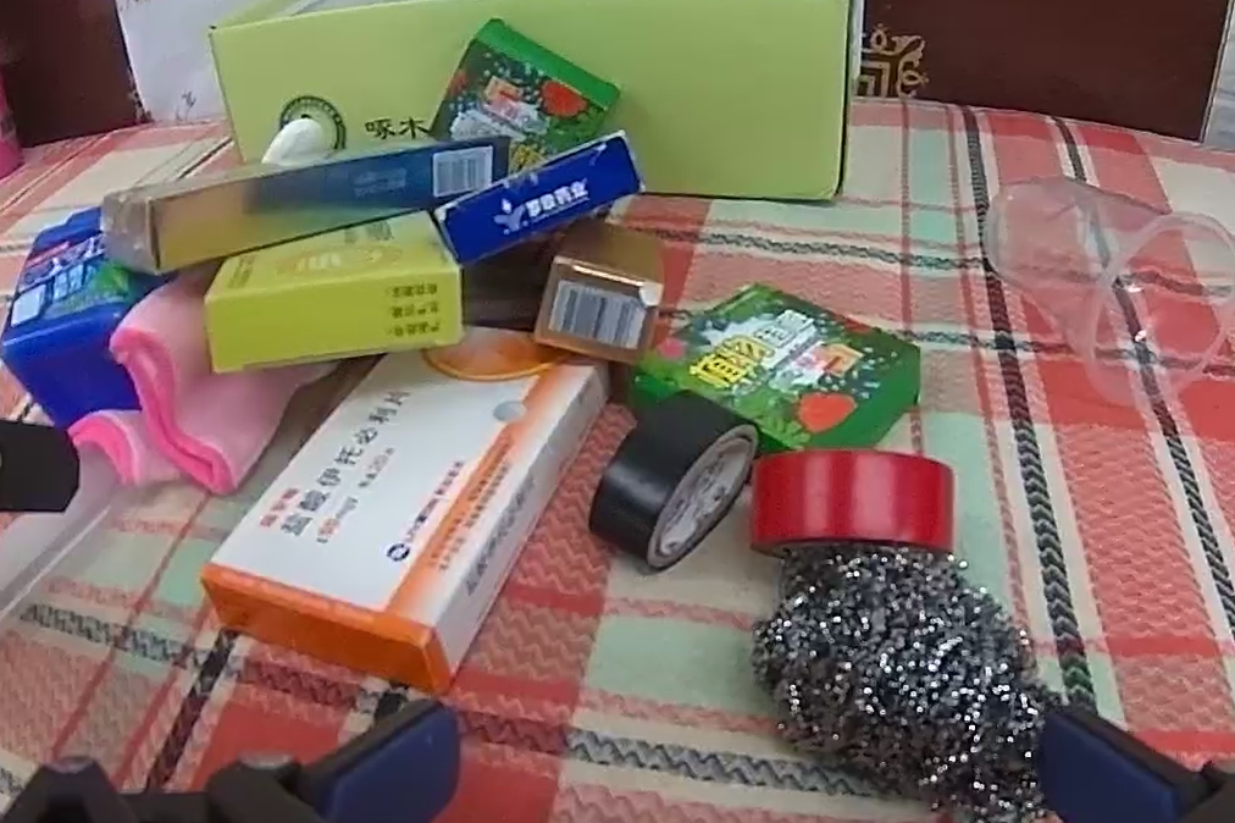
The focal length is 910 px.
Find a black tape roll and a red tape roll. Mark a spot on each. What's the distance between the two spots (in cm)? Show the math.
Black tape roll: pixel (676, 485), depth ≈ 20.6 cm
Red tape roll: pixel (847, 498), depth ≈ 19.1 cm
Offset in the image plane ≈ 3.7 cm
Depth offset = 20.6 - 19.1 = 1.5 cm
Total distance = sqrt(offset in the image plane^2 + depth offset^2) = sqrt(3.7^2 + 1.5^2) = 4.0 cm
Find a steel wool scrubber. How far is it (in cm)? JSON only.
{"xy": [895, 668], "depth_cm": 16.4}
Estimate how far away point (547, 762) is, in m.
0.180
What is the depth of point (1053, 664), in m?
0.203
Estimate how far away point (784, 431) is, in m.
0.232
